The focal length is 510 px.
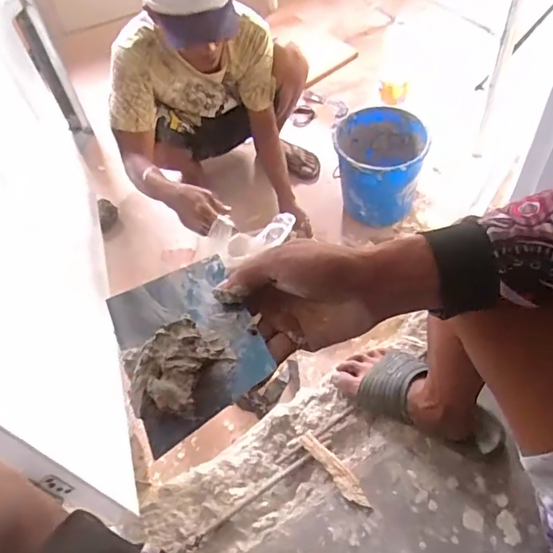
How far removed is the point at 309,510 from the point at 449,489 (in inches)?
8.65

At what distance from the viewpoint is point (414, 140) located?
143.3cm

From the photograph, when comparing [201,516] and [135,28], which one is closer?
[201,516]

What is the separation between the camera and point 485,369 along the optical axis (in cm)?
49.4

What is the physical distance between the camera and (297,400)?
91.3 centimetres

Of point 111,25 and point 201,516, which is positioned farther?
point 111,25

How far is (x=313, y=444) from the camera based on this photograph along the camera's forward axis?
0.835 meters

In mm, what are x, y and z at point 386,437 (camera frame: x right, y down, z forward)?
(183, 268, 841)

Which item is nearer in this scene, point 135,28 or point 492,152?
point 135,28

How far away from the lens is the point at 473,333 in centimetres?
49.5

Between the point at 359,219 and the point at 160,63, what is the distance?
643mm

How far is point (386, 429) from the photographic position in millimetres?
849

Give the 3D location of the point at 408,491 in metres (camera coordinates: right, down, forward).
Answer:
(0.207, 0.336, 0.789)

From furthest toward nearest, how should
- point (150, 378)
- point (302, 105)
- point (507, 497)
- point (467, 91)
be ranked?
point (302, 105) > point (467, 91) > point (507, 497) > point (150, 378)

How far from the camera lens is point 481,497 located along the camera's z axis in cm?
77.5

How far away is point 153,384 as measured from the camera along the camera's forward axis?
0.341 metres

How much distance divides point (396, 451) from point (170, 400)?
59.6cm

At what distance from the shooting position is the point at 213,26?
0.977 metres

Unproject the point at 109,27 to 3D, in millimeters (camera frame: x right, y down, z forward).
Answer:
(-629, -948, 1981)

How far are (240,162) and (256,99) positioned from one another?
0.389 meters

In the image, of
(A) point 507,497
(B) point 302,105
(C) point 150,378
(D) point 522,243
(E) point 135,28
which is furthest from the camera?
(B) point 302,105

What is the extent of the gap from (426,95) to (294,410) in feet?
3.656

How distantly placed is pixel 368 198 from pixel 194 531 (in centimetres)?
91.7
